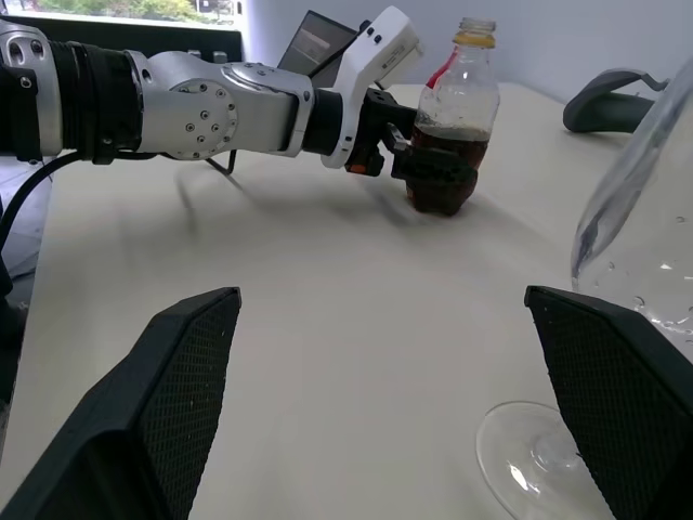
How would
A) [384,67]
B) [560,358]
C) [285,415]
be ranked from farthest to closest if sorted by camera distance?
[384,67] > [285,415] > [560,358]

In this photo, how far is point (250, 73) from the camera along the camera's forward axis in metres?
0.303

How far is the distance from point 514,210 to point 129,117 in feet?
1.095

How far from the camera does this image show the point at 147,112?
265 millimetres

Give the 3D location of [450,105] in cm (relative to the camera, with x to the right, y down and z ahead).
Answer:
(8.3, -12.0, 32.6)

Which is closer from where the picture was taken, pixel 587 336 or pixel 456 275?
pixel 587 336

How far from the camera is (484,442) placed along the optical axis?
0.695 feet

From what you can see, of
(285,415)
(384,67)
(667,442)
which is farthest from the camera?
(384,67)

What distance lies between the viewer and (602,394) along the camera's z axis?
2.92 inches

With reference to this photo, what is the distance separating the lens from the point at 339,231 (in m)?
0.350

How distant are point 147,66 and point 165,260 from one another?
12.7 cm

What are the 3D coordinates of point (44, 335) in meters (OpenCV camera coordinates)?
(-0.173, 0.043, 0.244)

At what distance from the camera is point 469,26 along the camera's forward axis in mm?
313

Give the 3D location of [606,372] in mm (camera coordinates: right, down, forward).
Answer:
(46, 19, 73)

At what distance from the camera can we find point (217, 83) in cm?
28.1

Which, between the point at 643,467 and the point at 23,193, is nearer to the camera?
the point at 643,467

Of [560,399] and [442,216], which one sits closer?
[560,399]

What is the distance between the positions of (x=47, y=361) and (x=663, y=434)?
0.887 feet

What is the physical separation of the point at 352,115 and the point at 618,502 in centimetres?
30.5

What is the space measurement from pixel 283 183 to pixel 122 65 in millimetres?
175

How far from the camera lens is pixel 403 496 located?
188 millimetres

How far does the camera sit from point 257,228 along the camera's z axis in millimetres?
342

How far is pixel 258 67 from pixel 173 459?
0.305m
